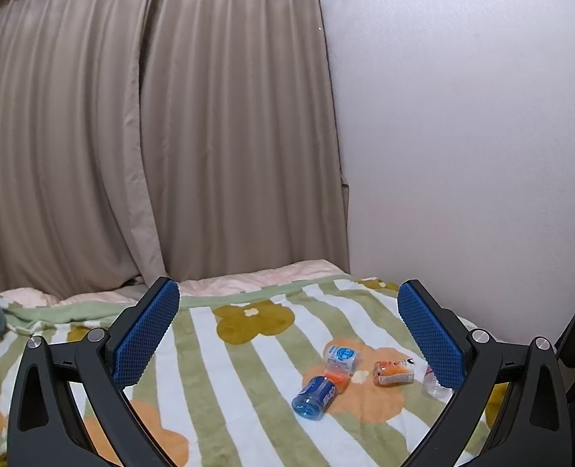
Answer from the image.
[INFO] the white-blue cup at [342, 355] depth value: 0.533 metres
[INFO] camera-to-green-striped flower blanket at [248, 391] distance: 0.497 metres
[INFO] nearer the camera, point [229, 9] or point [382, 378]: point [382, 378]
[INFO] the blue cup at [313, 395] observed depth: 0.429 metres
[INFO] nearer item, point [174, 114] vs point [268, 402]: point [268, 402]
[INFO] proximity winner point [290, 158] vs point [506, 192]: point [506, 192]
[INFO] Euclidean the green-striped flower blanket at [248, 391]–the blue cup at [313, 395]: 0.154 metres
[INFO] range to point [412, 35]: 0.736 metres
